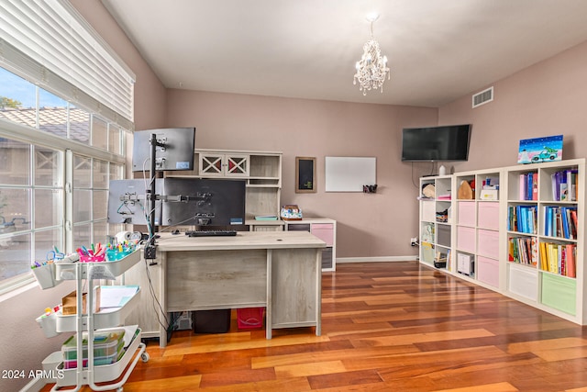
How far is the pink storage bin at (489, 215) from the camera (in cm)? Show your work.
Edges: (488, 201), (488, 229)
Real size ≈ 35.0 cm
Apparent size = 229 - 201 = 28 px
Focal length ≈ 290 px
Distance from the camera = focal length × real size / apparent size = 290 × 35.0 / 28 = 362.5 cm
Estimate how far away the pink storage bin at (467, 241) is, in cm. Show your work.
Edges: (466, 227), (466, 252)
Real size ≈ 35.0 cm
Apparent size = 252 - 227 = 25 px
Distance from the camera = focal length × real size / apparent size = 290 × 35.0 / 25 = 406.0 cm
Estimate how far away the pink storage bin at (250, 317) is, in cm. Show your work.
Edges: (236, 318), (264, 318)
Real size ≈ 24.4 cm
Apparent size = 264 - 236 = 28 px
Distance from the camera = focal length × real size / apparent size = 290 × 24.4 / 28 = 252.7 cm
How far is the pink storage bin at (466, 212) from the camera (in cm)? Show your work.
Edges: (466, 201), (466, 226)
Real size ≈ 34.8 cm
Apparent size = 226 - 201 = 25 px
Distance from the camera = focal length × real size / apparent size = 290 × 34.8 / 25 = 403.7 cm
